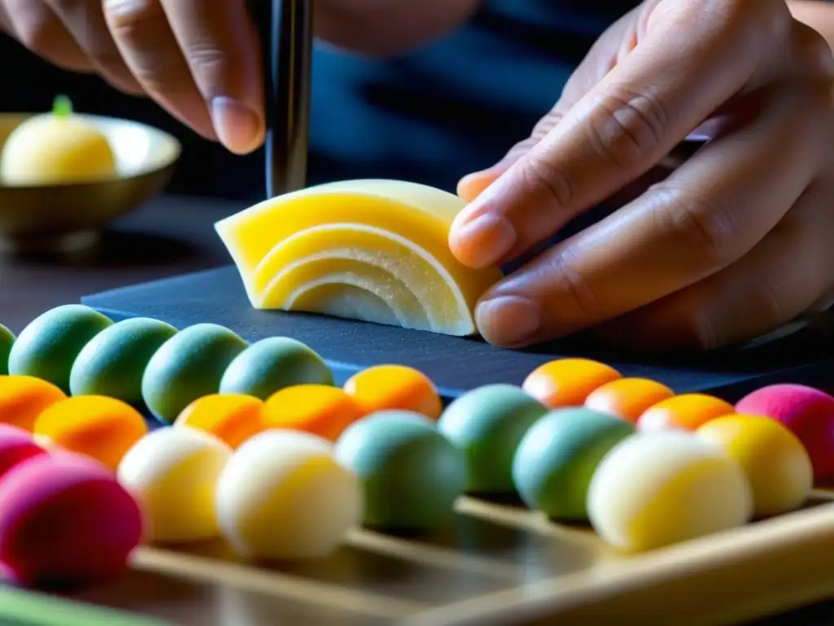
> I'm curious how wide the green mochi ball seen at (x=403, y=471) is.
Approximately 2.4 centimeters.
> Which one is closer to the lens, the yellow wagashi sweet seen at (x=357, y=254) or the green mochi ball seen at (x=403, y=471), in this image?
That's the green mochi ball.
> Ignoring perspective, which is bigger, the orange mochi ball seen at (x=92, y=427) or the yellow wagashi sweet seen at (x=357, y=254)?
The yellow wagashi sweet, in real size.
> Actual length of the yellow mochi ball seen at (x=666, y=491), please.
I'd say 2.8 centimeters.
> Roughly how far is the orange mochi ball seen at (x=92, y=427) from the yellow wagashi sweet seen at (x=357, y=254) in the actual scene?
That's roughly 13.0 centimeters.
